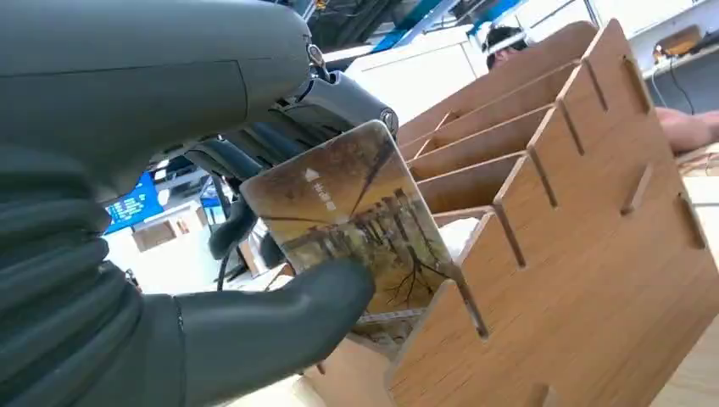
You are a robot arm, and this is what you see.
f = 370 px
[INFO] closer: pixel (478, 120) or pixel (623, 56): pixel (623, 56)
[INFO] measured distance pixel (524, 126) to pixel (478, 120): 0.041m
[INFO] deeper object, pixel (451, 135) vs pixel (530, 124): pixel (451, 135)
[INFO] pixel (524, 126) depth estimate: 0.176m
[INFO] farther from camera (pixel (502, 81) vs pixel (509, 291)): pixel (502, 81)
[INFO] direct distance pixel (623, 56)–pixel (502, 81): 0.063m
